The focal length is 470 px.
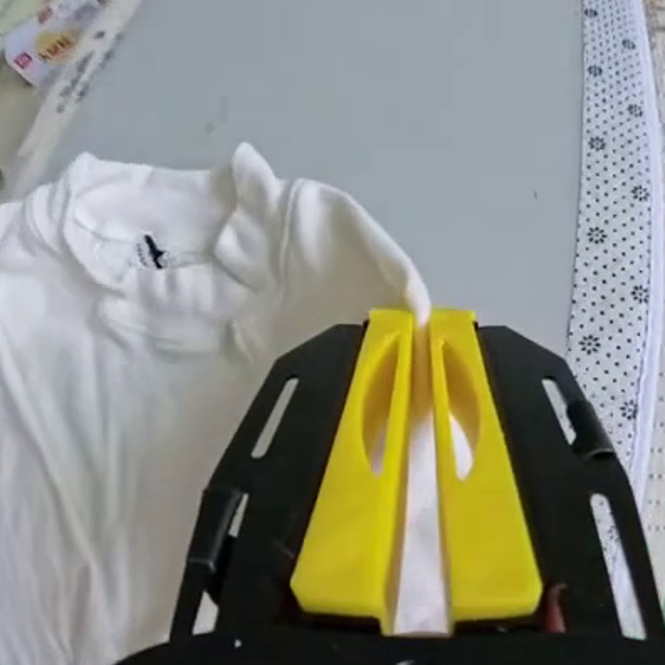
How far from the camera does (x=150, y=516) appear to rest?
0.978 feet

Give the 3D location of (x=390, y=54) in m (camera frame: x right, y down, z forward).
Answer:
(0.039, -0.222, 0.338)

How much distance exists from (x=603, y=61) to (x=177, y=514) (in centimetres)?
44.2

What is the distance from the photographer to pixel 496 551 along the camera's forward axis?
0.201 feet

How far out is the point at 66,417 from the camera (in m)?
0.339

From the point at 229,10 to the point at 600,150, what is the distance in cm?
39.4

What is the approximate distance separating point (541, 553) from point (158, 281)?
31.0cm

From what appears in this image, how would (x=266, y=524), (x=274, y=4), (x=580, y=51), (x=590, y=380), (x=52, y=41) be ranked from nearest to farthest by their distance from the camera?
(x=266, y=524)
(x=590, y=380)
(x=580, y=51)
(x=274, y=4)
(x=52, y=41)

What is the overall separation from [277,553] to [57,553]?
0.351 metres

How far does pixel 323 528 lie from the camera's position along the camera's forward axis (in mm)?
70

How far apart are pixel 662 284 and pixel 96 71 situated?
627 mm

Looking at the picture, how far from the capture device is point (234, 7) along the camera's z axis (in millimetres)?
424

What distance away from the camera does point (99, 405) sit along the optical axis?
13.04 inches

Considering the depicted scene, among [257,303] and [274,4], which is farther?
[274,4]

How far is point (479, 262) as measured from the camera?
0.272m

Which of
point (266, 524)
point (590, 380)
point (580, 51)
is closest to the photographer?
point (266, 524)

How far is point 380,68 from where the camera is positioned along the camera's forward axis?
336 millimetres

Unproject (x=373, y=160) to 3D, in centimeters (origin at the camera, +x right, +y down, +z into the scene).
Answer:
(2.6, -12.0, 31.4)

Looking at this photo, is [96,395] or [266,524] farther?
[96,395]

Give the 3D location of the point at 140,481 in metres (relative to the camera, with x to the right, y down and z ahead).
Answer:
(-0.134, 0.100, 0.307)

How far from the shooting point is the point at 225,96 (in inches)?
15.03

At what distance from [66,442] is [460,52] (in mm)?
424
